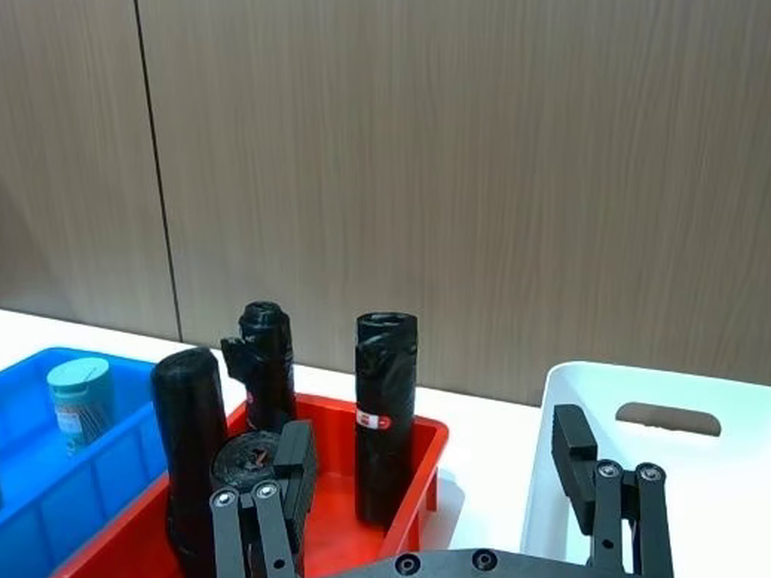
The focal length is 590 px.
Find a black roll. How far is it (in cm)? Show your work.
Pixel: (385, 351)
Edges: (357, 419), (412, 419)
Apparent size = 412 - 357 = 55 px
Physical size ≈ 4.1 cm
Distance from the camera = focal length · physical size / apparent size = 590 · 4.1 / 55 = 44.0 cm
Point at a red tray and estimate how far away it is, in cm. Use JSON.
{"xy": [128, 565], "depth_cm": 36.4}
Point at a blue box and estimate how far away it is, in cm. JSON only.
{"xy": [61, 495], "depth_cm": 40.2}
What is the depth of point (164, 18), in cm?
61.0
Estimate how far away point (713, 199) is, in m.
0.496
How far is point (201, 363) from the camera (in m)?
0.364
